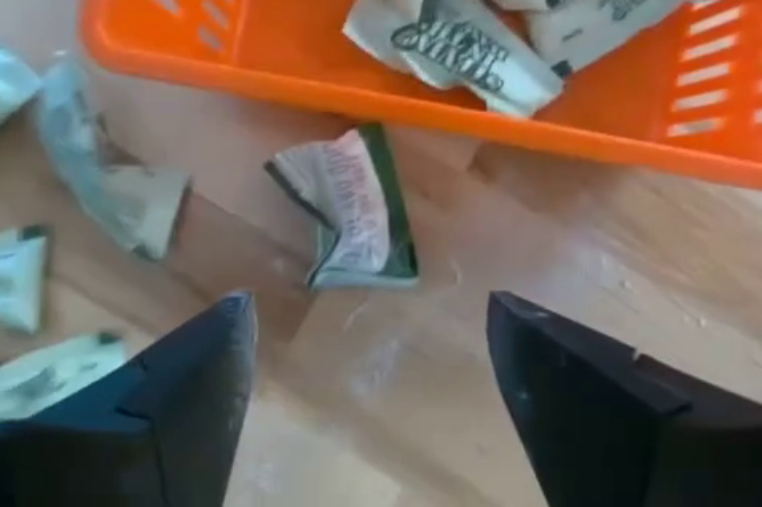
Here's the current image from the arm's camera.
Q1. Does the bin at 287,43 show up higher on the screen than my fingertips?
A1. yes

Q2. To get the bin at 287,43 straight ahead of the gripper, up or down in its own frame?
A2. up

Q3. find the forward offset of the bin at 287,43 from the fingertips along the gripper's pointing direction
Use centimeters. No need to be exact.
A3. 6

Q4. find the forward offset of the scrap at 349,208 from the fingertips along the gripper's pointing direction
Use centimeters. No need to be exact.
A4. 5

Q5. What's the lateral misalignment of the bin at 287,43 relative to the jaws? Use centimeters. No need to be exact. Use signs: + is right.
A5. -2

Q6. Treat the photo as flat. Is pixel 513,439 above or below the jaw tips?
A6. below

